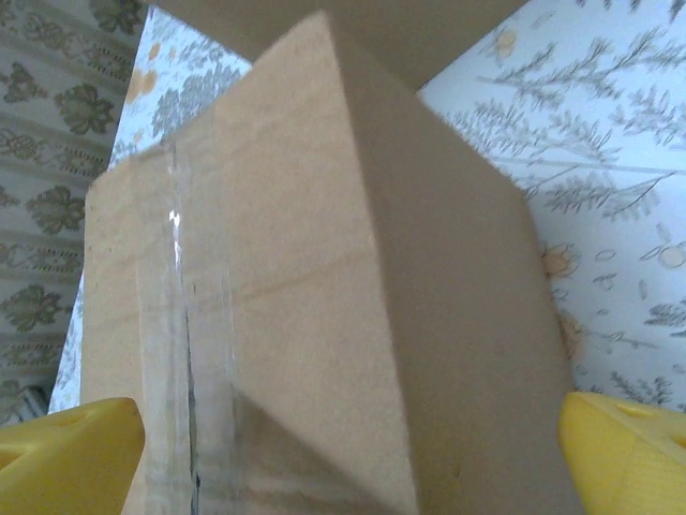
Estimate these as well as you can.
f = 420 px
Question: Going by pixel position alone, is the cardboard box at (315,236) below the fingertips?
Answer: No

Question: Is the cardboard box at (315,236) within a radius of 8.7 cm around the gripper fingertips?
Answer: Yes

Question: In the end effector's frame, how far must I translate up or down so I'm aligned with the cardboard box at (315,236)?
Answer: Up: 3.7 cm

